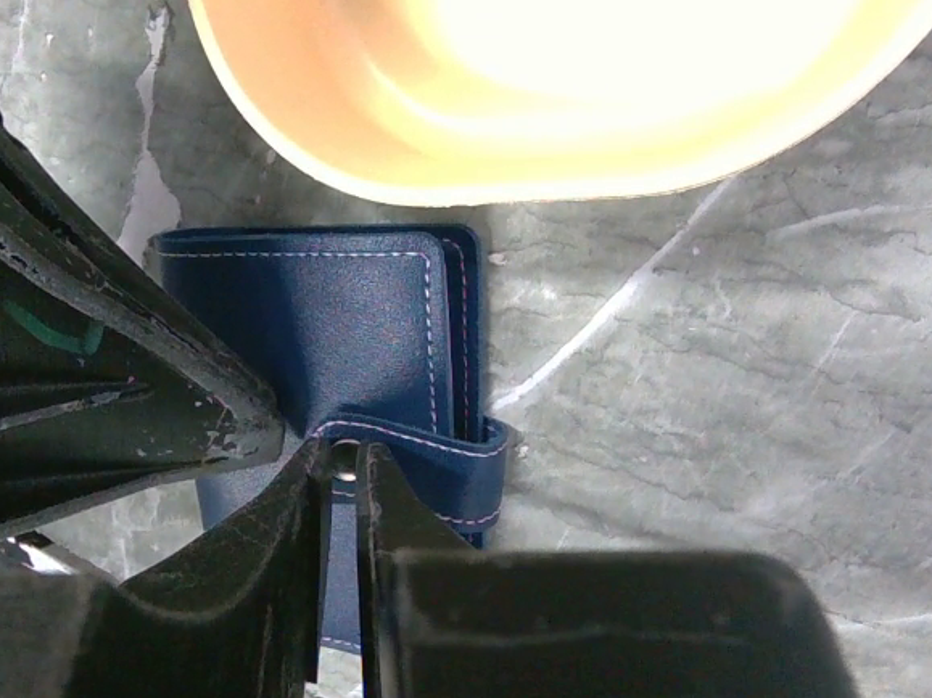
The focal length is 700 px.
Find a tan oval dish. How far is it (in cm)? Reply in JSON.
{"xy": [438, 95], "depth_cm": 13.4}
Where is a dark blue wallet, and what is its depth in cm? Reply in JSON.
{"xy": [343, 307], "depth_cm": 15.1}
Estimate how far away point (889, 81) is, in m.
0.111
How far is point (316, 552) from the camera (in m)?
0.137
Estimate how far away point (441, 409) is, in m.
0.147
